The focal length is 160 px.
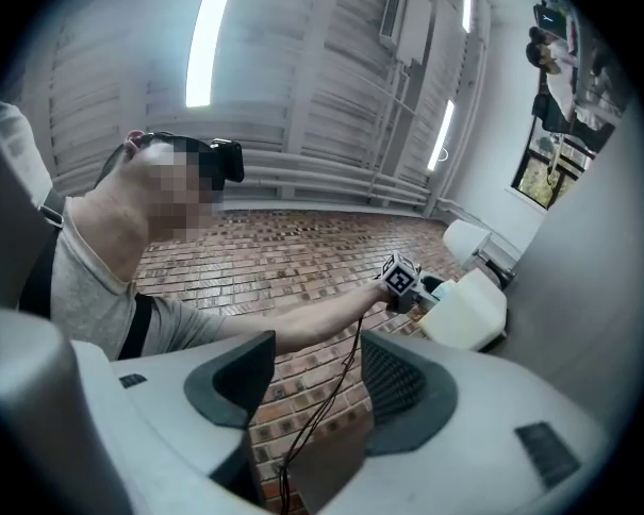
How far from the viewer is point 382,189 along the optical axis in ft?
6.676

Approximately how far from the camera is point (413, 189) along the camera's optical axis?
2.392m

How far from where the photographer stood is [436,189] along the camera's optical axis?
2502 millimetres

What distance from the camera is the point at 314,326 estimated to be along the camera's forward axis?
271 millimetres

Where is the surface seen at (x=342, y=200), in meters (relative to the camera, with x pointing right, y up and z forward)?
(0.271, 0.756, 2.059)

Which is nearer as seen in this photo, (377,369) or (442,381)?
(442,381)

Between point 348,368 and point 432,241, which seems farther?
point 432,241

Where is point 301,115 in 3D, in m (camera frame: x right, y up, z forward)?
(-0.183, 1.363, 1.232)

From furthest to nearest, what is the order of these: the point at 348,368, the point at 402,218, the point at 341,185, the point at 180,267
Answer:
the point at 402,218, the point at 341,185, the point at 180,267, the point at 348,368

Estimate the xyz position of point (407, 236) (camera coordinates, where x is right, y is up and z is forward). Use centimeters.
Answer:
(97.9, 23.6, 172.5)

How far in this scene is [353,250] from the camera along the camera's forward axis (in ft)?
3.924

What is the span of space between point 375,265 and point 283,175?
114.8cm

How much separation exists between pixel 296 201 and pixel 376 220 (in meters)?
0.942

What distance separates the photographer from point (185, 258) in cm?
74.2

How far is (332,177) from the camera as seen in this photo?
160.2 cm

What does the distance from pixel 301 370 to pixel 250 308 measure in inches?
13.27

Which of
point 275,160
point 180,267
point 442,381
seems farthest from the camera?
point 275,160

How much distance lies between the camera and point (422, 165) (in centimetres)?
237.5

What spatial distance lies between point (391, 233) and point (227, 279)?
62.08 inches

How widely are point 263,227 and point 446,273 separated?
167.5cm

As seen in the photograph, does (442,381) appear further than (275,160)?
No

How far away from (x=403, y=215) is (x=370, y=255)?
1.612 m

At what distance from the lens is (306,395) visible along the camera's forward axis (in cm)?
45.6
